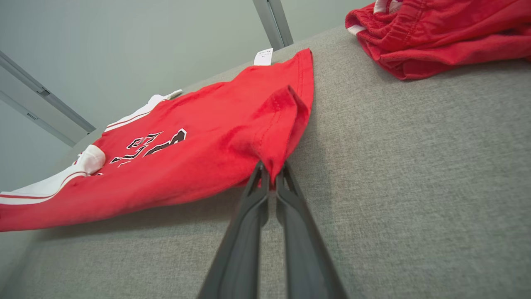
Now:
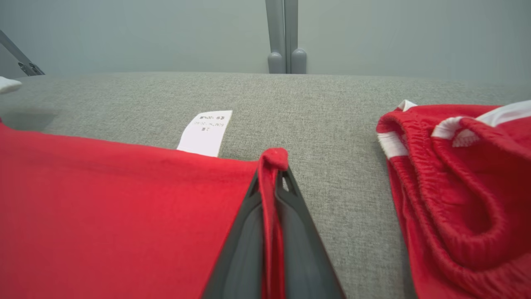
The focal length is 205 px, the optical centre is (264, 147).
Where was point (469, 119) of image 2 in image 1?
out of view
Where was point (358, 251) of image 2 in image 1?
[351, 73]
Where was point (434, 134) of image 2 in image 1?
[374, 12]
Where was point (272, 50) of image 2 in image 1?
[276, 52]
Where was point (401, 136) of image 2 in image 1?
[360, 24]
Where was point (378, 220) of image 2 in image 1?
[359, 61]
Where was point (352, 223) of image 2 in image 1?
[345, 68]
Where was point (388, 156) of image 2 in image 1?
[355, 34]
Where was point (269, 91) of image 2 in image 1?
[281, 50]
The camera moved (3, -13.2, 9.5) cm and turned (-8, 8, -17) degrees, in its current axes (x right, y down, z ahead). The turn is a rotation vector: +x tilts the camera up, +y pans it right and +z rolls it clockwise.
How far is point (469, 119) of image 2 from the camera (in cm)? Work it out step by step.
Match in image 1: out of view, so can't triangulate
Estimated depth ≈ 10.5 cm
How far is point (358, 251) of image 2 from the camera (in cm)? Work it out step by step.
Match in image 1: (351, 73)
Lens distortion: small
With the camera's turn undone = (351, 73) rotated by (8, -8, 17) degrees = (344, 70)
Shift in y = 70 - 251 = -181 px
Pixels from centre = 70 - 147 = -77 px
Depth = (focal length · move down - pixels from centre · move ahead) / shift = (205 · (-13.2) - (-77) · 9.5) / (-181) = (-2706 - (-731.5)) / (-181) = -1974.5 / (-181) = 10.9 cm
